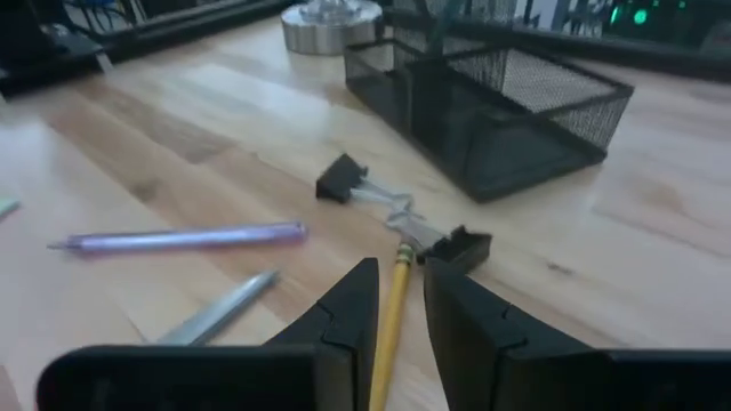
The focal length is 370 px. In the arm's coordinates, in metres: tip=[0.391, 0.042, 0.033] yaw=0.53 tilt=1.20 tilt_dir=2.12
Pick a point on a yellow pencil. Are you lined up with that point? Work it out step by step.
Yellow pencil: pixel (386, 343)
Going straight down, the gripper lands at: (398, 362)
Offset right in the picture ≈ -0.005 m
Offset up in the picture ≈ 0.007 m
Picture right, in the arm's axes = (cos(yaw), sin(yaw)) = (cos(0.53), sin(0.53)) = (0.863, 0.506)
Picture up, in the arm's axes = (-sin(yaw), cos(yaw)) = (-0.506, 0.863)
Move = offset right · picture right + offset up · picture up = -0.005 · (0.863, 0.506) + 0.007 · (-0.506, 0.863) = (-0.008, 0.004) m
Target = tip + move = (0.391, 0.042) + (-0.008, 0.004) = (0.383, 0.046) m
Distance to move = √((-0.008)² + 0.004²) = 0.009 m
Lined up (within 0.02 m)? 0.009 < 0.02, so yes
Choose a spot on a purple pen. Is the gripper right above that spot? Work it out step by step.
Purple pen: pixel (280, 232)
Going straight down, the gripper lands at: (398, 362)
Offset right in the picture ≈ -0.059 m
Offset up in the picture ≈ 0.071 m
Picture right, in the arm's axes = (cos(yaw), sin(yaw)) = (cos(0.53), sin(0.53)) = (0.863, 0.506)
Picture up, in the arm's axes = (-sin(yaw), cos(yaw)) = (-0.506, 0.863)
Move = offset right · picture right + offset up · picture up = -0.059 · (0.863, 0.506) + 0.071 · (-0.506, 0.863) = (-0.087, 0.031) m
Target = tip + move = (0.391, 0.042) + (-0.087, 0.031) = (0.304, 0.073) m
Distance to move = √((-0.087)² + 0.031²) = 0.092 m
Lined up (within 0.02 m)? 0.092 ≥ 0.02, so no
